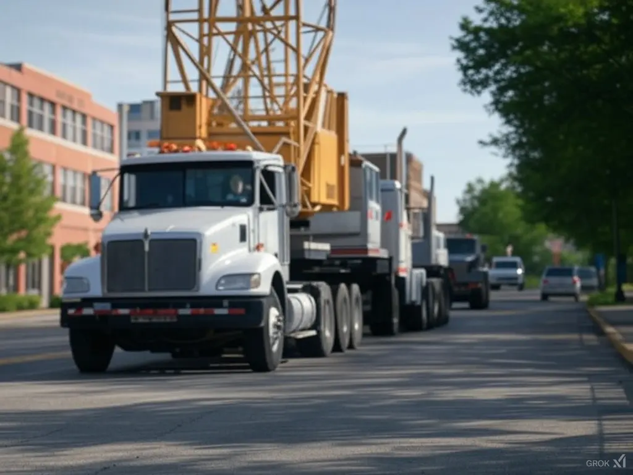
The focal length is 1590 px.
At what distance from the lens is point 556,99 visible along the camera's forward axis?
3784 cm

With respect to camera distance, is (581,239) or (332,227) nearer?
(332,227)

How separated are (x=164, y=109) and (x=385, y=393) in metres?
8.78

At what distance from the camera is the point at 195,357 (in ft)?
81.4

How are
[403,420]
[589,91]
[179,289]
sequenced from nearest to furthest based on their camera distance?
[403,420]
[179,289]
[589,91]

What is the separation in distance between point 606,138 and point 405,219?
7.88 m

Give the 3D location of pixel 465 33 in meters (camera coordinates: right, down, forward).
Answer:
(4.75, -6.48, 50.50)

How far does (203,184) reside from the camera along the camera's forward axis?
70.8ft

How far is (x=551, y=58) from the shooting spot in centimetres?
3744

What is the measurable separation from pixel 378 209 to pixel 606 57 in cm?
863

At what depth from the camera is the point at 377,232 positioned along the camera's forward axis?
97.9ft

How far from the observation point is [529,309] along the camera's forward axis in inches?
2164

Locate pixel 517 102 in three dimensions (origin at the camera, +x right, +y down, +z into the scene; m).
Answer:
(5.02, -3.38, 39.75)

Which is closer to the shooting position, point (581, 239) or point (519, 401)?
point (519, 401)

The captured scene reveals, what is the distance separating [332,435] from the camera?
42.2ft

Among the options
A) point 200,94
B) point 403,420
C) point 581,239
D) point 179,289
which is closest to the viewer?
point 403,420

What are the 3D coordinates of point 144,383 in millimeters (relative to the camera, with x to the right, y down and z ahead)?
(-2074, 1760, 19188)

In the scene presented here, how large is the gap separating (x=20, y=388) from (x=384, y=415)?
5.52 metres

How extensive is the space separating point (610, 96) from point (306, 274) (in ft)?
40.0

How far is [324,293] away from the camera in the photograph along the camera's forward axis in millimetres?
24406

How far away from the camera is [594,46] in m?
36.8

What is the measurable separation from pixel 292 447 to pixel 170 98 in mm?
13213

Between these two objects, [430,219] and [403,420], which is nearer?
[403,420]
